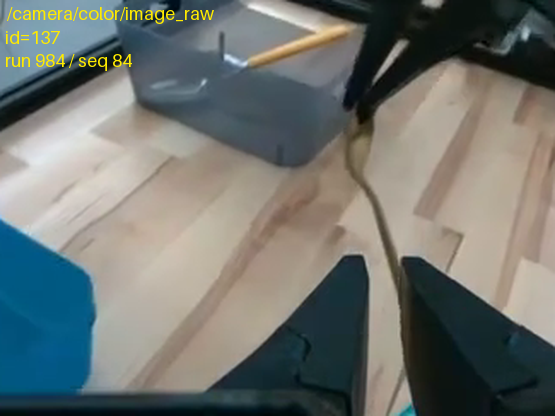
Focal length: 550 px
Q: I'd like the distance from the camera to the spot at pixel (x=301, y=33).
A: 51.0 cm
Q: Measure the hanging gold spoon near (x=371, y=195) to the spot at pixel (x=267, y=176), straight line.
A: 8.4 cm
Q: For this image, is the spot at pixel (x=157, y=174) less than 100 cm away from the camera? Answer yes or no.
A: Yes
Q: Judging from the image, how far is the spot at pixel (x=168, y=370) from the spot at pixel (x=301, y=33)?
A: 32.8 cm
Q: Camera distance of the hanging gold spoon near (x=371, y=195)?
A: 43.0 cm
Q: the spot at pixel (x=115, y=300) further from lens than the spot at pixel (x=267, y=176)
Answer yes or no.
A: No
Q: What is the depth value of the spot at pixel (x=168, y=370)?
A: 31.8 cm
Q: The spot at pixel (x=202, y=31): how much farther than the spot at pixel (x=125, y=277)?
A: 18.4 cm
